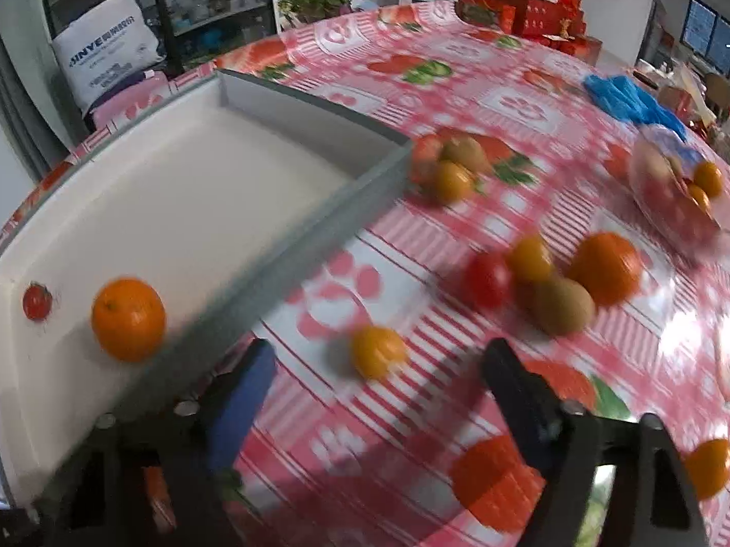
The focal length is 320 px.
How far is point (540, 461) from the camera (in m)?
0.061
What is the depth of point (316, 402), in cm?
11.1
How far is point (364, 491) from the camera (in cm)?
9.1
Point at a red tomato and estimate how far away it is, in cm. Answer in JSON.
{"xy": [489, 278], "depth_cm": 12.2}
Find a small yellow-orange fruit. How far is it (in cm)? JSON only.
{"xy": [379, 352], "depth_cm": 10.7}
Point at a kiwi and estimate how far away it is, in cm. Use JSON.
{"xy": [563, 306], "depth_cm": 11.3}
